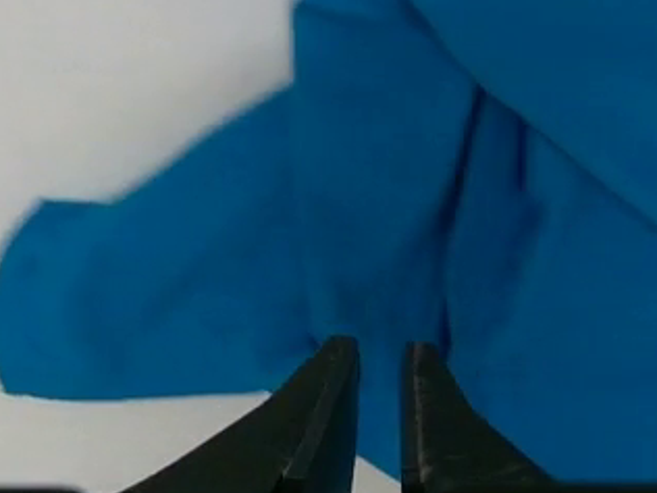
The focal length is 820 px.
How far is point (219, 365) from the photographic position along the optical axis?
1.003 feet

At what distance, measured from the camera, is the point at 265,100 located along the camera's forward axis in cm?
26.0

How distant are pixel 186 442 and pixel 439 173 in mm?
158

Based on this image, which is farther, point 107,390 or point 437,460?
point 107,390

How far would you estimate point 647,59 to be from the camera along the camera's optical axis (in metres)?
0.230

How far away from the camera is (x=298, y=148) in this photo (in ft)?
0.828

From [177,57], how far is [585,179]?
132mm

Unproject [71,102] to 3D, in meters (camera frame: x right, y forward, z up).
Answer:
(-0.082, 0.270, 0.046)

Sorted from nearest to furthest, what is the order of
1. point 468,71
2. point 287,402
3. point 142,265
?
point 287,402
point 468,71
point 142,265

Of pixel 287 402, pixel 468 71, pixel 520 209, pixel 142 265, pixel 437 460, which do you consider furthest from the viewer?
pixel 142 265

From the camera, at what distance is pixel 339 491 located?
129 millimetres

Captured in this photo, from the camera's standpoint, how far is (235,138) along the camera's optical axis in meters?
0.264

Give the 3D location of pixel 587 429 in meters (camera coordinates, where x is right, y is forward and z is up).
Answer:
(0.097, 0.296, -0.068)

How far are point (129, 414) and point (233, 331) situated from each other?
0.211 ft

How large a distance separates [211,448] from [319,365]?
0.036 meters

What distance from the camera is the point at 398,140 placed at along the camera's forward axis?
0.799 ft

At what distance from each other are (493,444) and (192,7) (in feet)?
0.637

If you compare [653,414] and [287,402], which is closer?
[287,402]

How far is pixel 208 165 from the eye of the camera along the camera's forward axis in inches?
10.63

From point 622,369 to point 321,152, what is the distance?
0.134 metres

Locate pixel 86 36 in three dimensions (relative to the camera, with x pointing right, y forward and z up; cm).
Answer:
(-7.4, 26.0, 6.4)

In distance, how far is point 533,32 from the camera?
0.226 m

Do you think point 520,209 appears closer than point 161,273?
Yes
